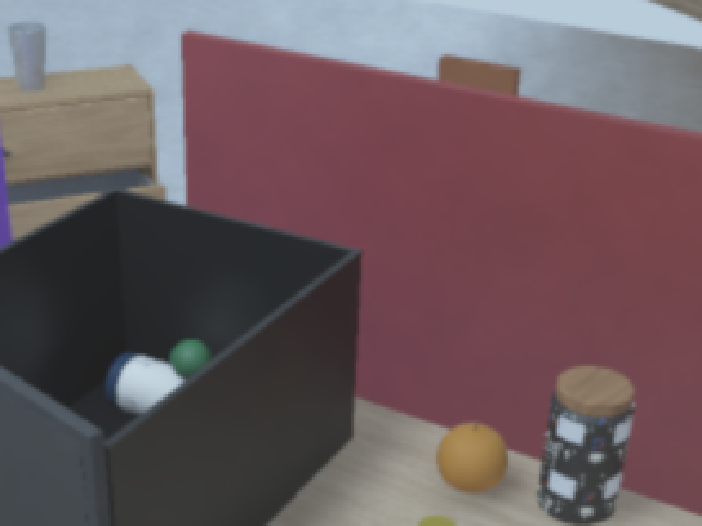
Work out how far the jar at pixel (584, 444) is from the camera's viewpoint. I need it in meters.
~1.1 m
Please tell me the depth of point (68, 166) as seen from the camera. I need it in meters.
~2.3 m
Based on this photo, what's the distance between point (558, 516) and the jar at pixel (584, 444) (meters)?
~0.1 m
